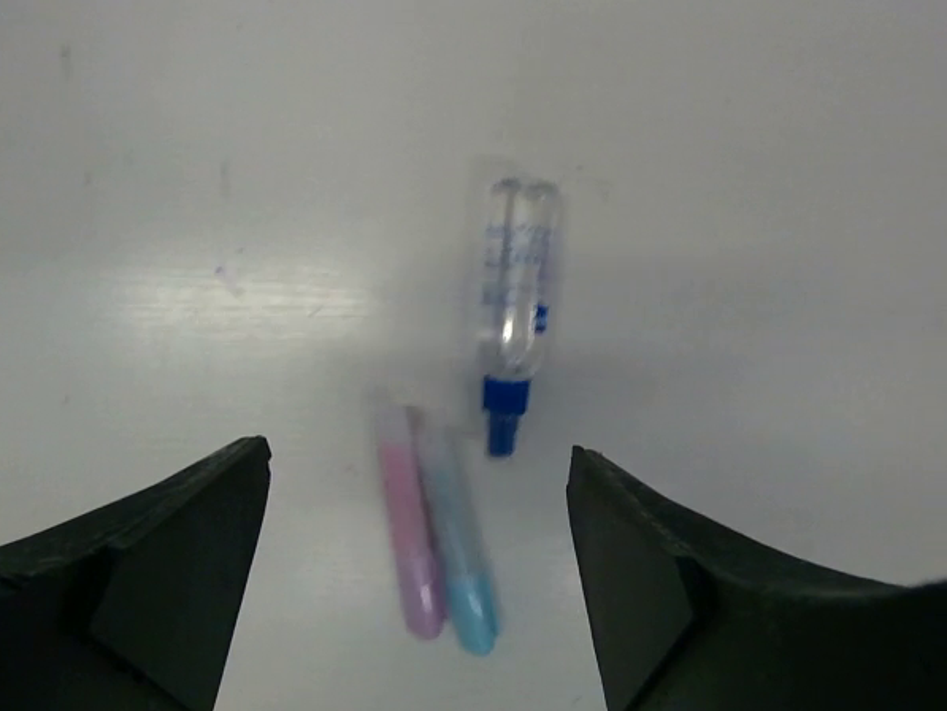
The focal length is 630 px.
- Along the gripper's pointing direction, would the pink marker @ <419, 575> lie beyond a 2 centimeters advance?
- Yes
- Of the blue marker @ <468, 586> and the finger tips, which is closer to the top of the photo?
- The finger tips
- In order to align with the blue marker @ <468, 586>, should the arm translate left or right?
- Right
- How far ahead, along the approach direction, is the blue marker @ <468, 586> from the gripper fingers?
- 37 millimeters
